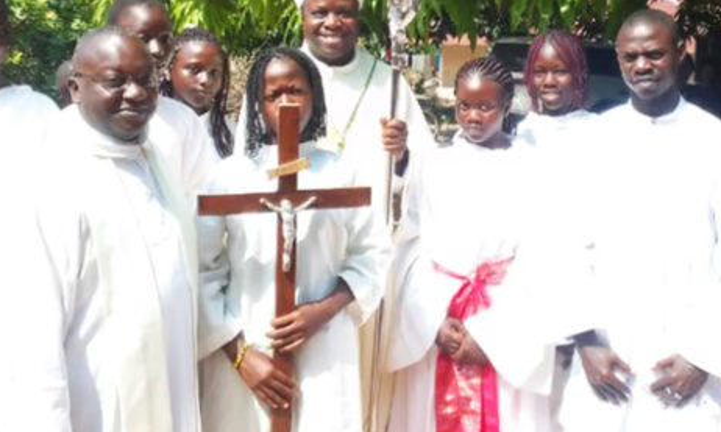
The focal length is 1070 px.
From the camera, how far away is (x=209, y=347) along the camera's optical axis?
3293mm

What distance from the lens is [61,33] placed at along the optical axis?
9.24 metres

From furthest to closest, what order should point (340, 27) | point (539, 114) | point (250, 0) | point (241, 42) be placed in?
point (241, 42) → point (250, 0) → point (539, 114) → point (340, 27)

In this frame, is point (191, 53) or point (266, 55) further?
point (191, 53)

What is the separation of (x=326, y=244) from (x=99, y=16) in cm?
537

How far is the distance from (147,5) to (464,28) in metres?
2.04

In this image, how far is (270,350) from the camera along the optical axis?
3.26 m

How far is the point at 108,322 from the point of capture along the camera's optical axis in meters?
2.83

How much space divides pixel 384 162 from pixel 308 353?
3.28 feet

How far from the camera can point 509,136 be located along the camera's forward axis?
13.5 ft

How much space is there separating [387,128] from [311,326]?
3.01 feet

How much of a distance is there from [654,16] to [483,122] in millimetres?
690

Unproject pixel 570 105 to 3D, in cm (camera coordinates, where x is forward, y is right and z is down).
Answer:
(478, 93, -49)

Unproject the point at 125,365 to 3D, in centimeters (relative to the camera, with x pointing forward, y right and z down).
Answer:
(283, -62, 40)

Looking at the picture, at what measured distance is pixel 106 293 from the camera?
2823 millimetres

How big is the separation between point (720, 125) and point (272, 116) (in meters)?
1.59

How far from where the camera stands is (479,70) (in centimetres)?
392

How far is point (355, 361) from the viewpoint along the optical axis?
3.41 m

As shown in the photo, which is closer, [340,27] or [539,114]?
[340,27]

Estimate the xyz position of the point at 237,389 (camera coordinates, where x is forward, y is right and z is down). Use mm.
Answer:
(3336, -383, 541)

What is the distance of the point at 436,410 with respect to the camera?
3.92 meters

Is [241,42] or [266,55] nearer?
[266,55]

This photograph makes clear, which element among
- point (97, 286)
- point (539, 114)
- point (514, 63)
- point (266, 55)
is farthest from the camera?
point (514, 63)
